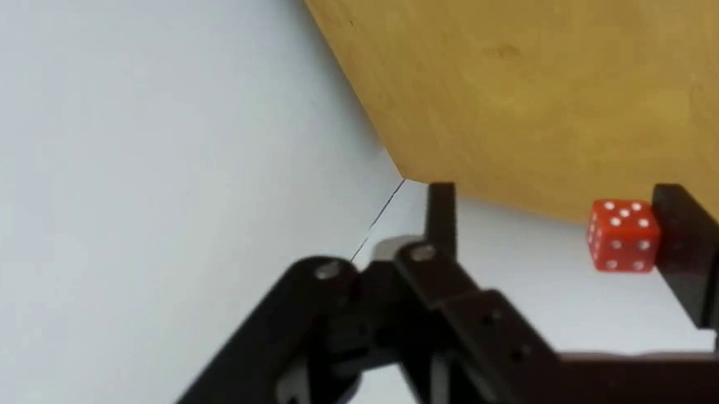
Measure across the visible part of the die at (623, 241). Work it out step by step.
True span ≈ 1.9 cm
Edges: (622, 272), (625, 200)
Span in pixels = √((625 - 622)² + (272 - 200)²) = 72 px
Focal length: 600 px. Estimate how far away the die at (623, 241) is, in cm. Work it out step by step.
Depth = focal length × true span / span in pixels = 600 × 1.9 / 72 = 15.8 cm
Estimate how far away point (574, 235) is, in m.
0.564
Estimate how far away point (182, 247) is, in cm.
48.7
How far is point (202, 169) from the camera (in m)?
0.489
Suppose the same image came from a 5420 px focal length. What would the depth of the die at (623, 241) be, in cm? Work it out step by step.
Depth = focal length × true span / span in pixels = 5420 × 1.9 / 72 = 143.0 cm
